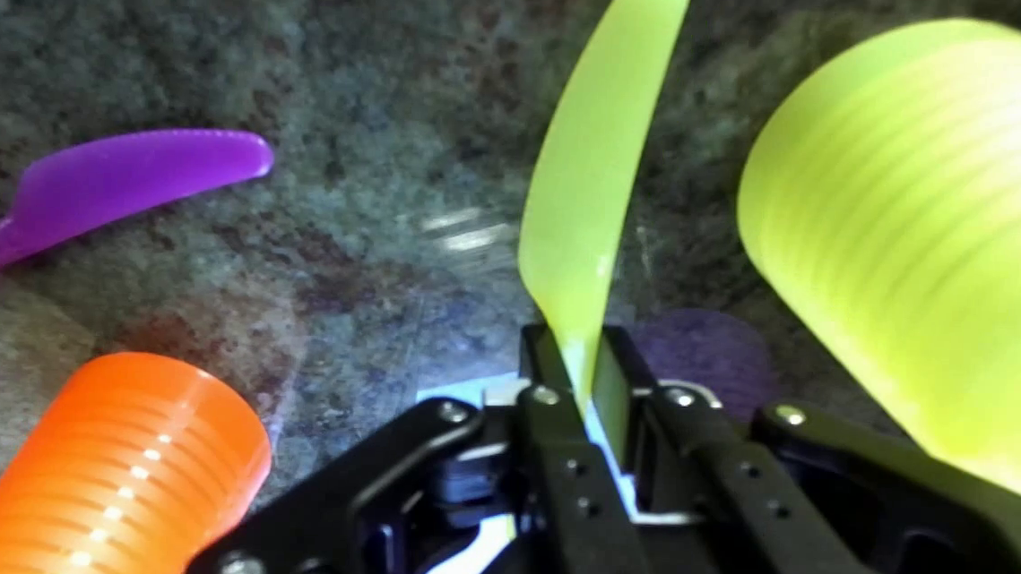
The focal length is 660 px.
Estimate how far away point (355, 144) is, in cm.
17.3
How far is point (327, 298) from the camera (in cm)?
20.0
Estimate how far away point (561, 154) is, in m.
0.15
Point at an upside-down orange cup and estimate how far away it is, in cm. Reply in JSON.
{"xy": [106, 496], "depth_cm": 18.1}
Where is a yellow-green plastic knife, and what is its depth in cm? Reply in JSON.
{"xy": [599, 174], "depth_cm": 14.6}
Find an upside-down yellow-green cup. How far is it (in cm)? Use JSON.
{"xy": [905, 237], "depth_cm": 11.3}
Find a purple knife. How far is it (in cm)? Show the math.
Position in the image: (116, 183)
Endpoints: (38, 159), (70, 237)
Size in pixels = √((70 − 38)² + (237 − 159)²) = 84 px
Physical size ≈ 2.3 cm
Distance from the camera = focal length × physical size / size in pixels = 660 × 2.3 / 84 = 18.1 cm
